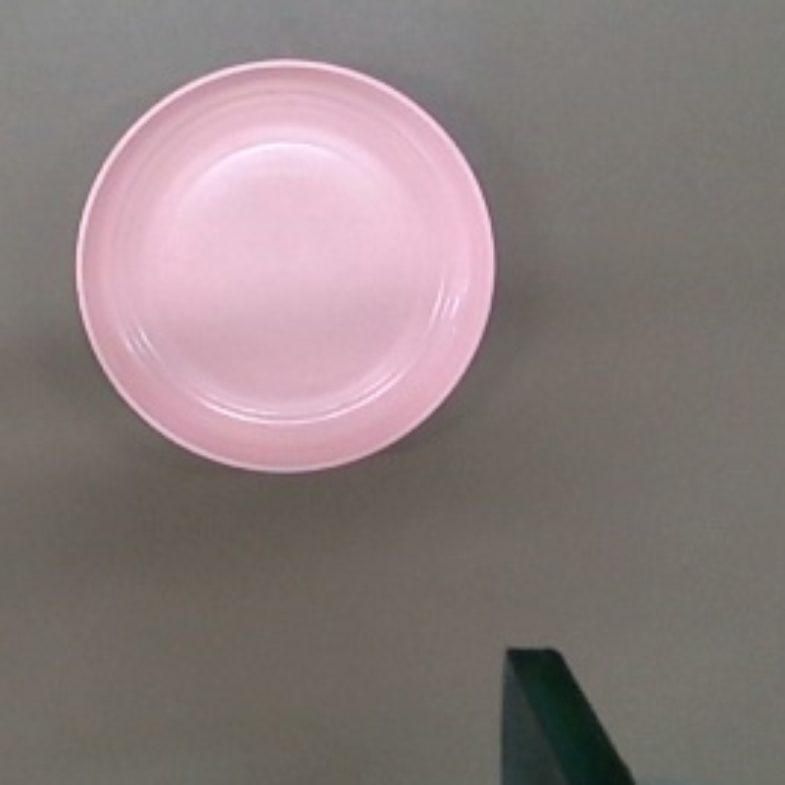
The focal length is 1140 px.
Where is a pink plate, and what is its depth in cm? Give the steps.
Position in the image: (289, 266)
Edges: (74, 266), (495, 266)
Span in pixels = 495 − 74 = 421 px
True span ≈ 20.0 cm
Depth = focal length × true span / span in pixels = 1140 × 20.0 / 421 = 54.2 cm
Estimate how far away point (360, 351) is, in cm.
56.8
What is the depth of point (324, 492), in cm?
58.3
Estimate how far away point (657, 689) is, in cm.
59.6
